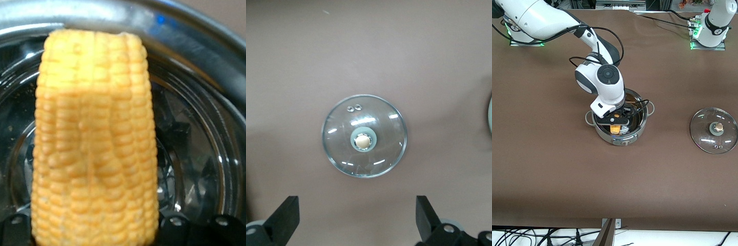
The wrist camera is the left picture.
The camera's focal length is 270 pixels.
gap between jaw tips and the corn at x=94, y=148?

Roughly 3.2 in.

